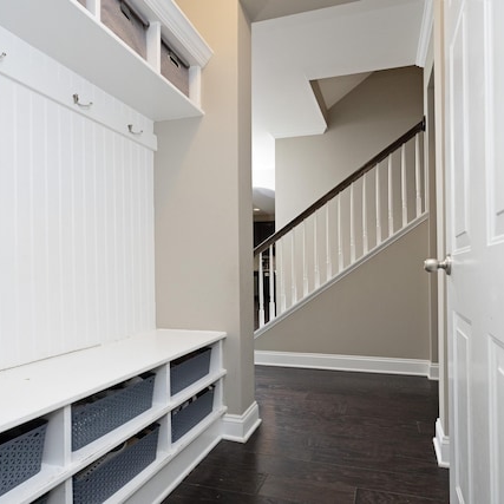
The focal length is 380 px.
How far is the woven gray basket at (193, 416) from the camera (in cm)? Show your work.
Opposite edges: (213, 384), (172, 442)
True size ≈ 32.9 cm
Size in the image = √((213 − 172)² + (442 − 384)²) = 71 px
Distance from the camera = focal length × true size ÷ size in the image = 380 × 32.9 ÷ 71 = 176.1 cm
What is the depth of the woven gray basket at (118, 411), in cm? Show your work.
Opposite edges: (71, 429), (154, 383)
True size ≈ 31.5 cm
Size in the image = √((154 − 71)² + (429 − 383)²) = 95 px
Distance from the camera = focal length × true size ÷ size in the image = 380 × 31.5 ÷ 95 = 126.0 cm
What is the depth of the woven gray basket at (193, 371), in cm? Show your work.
Opposite edges: (210, 347), (172, 395)
True size ≈ 28.4 cm
Size in the image = √((210 − 172)² + (395 − 347)²) = 61 px
Distance from the camera = focal length × true size ÷ size in the image = 380 × 28.4 ÷ 61 = 176.9 cm
